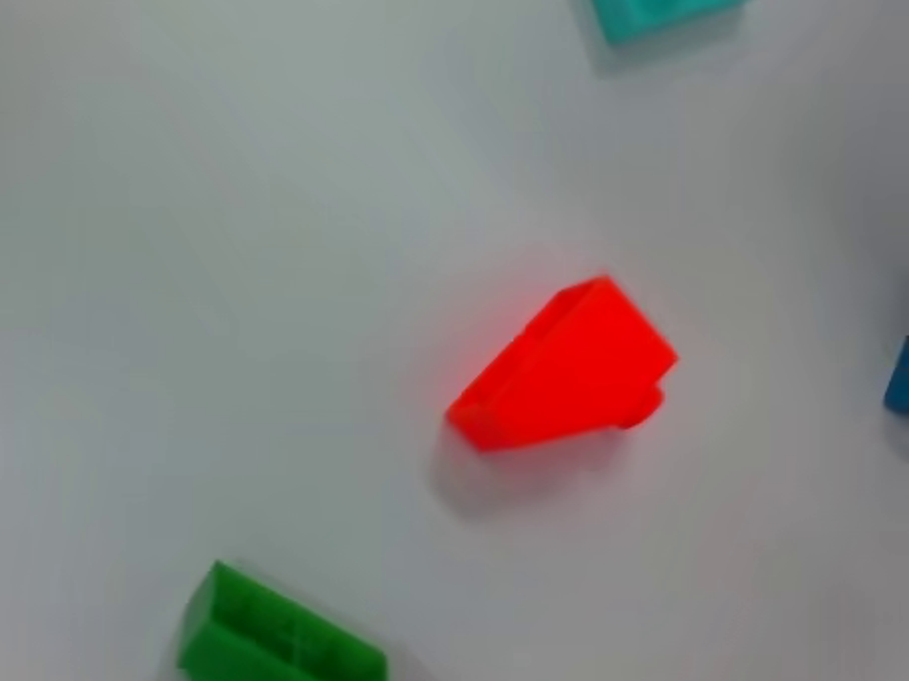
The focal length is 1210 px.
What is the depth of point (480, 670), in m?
0.197
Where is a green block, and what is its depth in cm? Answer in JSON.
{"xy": [254, 648], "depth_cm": 17.3}
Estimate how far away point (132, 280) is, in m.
0.192
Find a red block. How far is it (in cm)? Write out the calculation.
Pixel: (582, 372)
Opposite edges: (510, 448), (643, 315)
Size in pixels = √((643 - 510)² + (448 - 315)²) = 188 px
Real size ≈ 3.2 cm
Distance from the camera = focal length × real size / size in pixels = 1210 × 3.2 / 188 = 20.6 cm
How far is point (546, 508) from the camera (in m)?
0.204
